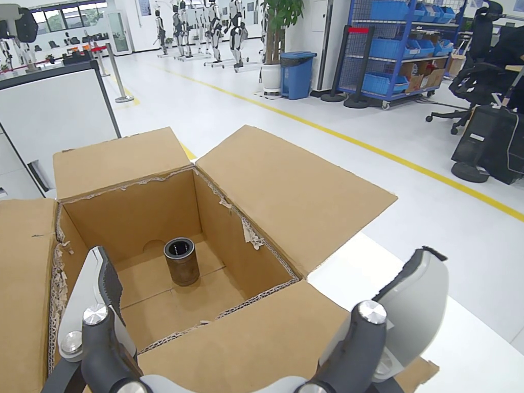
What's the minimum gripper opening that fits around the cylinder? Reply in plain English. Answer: The breadth of the cylinder is about 0.047 meters.
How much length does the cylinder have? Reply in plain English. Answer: The physical length of the cylinder comes to roughly 0.082 meters.
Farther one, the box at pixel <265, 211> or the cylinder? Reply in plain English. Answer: Of the box at pixel <265, 211> and the cylinder, the more distant from the viewpoint is the cylinder.
